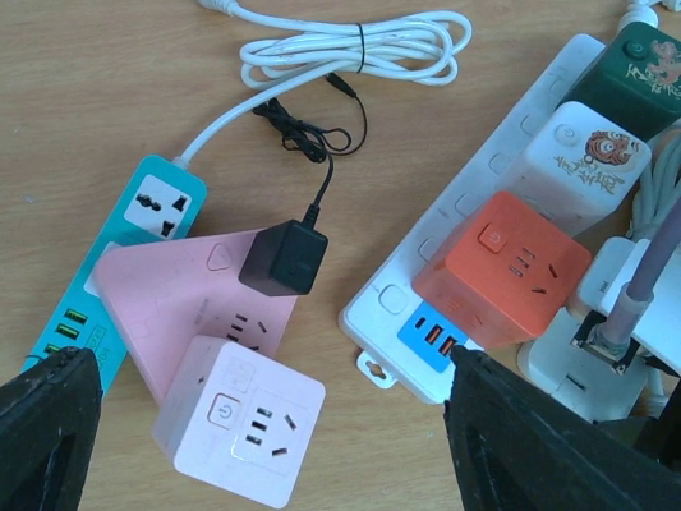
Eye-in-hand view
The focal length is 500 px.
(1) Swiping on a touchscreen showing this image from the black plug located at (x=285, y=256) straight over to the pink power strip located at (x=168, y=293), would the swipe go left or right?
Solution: left
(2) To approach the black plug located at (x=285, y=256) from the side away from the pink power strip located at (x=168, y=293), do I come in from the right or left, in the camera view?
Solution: right
